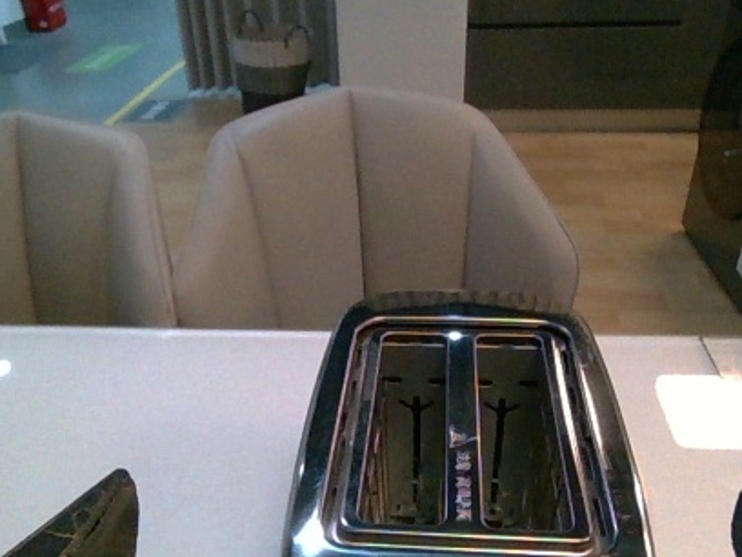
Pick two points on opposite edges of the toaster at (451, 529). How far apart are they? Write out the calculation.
Real size ≈ 14.8 cm
Edge pixels: (284, 529), (648, 529)
Apparent size = 648 − 284 = 364 px
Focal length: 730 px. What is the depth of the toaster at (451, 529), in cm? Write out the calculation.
Depth = focal length × real size ÷ apparent size = 730 × 14.8 ÷ 364 = 29.7 cm
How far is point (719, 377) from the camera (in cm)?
69.2
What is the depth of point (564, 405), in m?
0.367
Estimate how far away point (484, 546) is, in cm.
28.6
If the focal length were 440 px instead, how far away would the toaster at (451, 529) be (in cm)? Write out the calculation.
Depth = focal length × real size ÷ apparent size = 440 × 14.8 ÷ 364 = 17.9 cm
